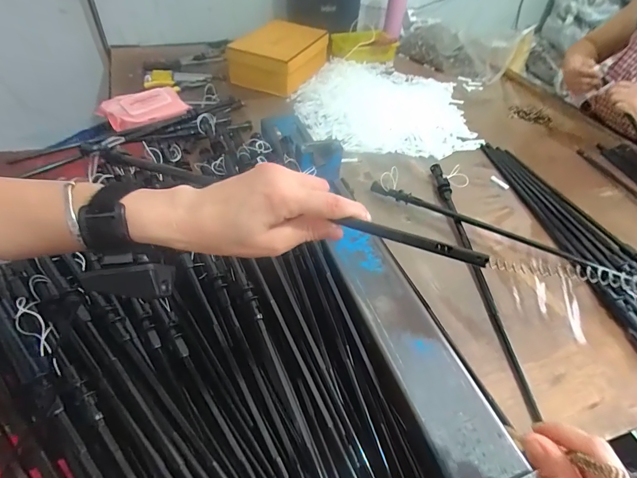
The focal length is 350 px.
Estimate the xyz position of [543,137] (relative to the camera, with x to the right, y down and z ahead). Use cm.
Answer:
(61.1, -27.6, 95.8)

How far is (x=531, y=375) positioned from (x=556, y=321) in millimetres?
109

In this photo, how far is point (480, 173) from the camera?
0.76 meters

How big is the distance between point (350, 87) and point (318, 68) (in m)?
0.11

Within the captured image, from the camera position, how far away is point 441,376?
390 mm

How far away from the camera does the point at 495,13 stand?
5.116 feet

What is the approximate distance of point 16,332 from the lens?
353 millimetres

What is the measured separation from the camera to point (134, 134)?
2.623 feet

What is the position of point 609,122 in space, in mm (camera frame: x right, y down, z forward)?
(704, -283, 854)

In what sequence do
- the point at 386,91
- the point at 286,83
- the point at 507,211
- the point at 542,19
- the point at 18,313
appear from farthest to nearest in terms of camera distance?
the point at 542,19, the point at 386,91, the point at 286,83, the point at 507,211, the point at 18,313

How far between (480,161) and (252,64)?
608 millimetres

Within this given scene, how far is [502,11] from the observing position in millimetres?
1564

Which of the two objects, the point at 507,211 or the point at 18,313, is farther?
the point at 507,211

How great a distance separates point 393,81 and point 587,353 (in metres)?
0.88

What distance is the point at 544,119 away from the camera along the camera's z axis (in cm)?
95.5

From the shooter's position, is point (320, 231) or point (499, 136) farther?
point (499, 136)

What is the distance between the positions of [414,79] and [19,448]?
1.18 m

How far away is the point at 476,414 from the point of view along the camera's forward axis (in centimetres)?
36.8

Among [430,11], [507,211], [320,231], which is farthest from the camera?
[430,11]

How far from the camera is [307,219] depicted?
0.26 m

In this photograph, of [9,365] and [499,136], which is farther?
[499,136]

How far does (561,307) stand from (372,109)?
30.48 inches

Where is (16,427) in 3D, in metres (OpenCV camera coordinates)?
(-0.307, 0.191, 0.358)
